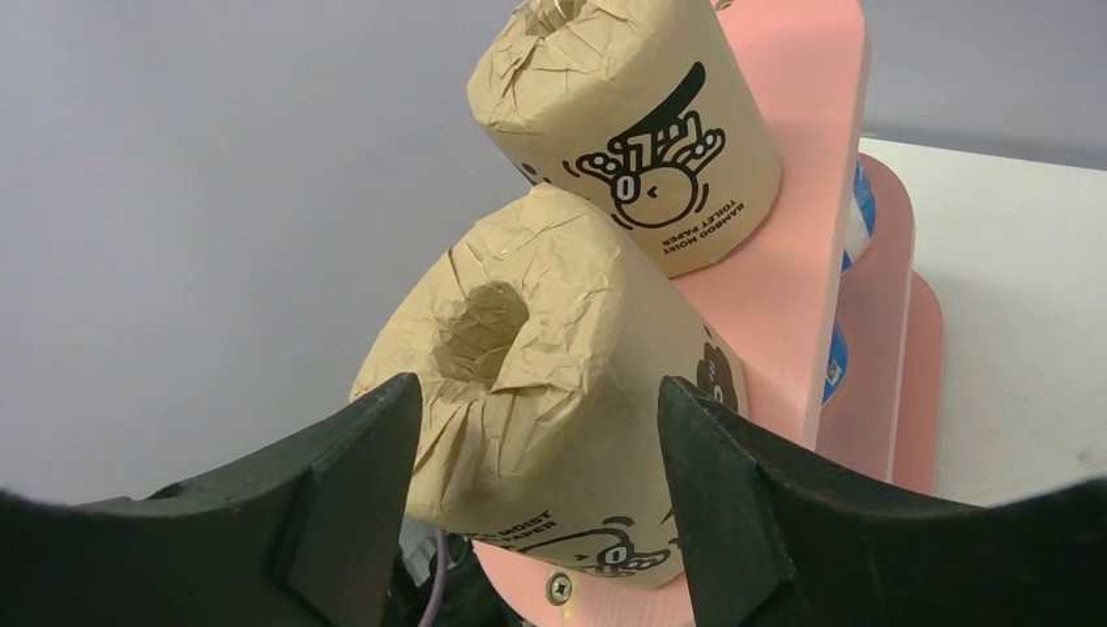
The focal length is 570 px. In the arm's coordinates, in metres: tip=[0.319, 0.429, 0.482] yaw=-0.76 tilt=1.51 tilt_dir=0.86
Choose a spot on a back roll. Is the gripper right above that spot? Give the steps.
Back roll: at (628, 131)
Where the gripper would land: (537, 382)
Error right in the picture ≈ 0.026 m
Error up in the picture ≈ 0.106 m
Picture right, in the arm's axes = (cos(yaw), sin(yaw)) = (cos(-0.76), sin(-0.76)) = (0.725, -0.689)
Picture up, in the arm's axes = (-sin(yaw), cos(yaw)) = (0.689, 0.725)
Move = error right × picture right + error up × picture up = 0.026 × (0.725, -0.689) + 0.106 × (0.689, 0.725) = (0.092, 0.059) m
Goal = tip + move = (0.319, 0.429) + (0.092, 0.059) = (0.411, 0.488) m
Distance to move = √(0.092² + 0.059²) = 0.109 m
Lined up (within 0.02 m)? 0.109 ≥ 0.02, so no
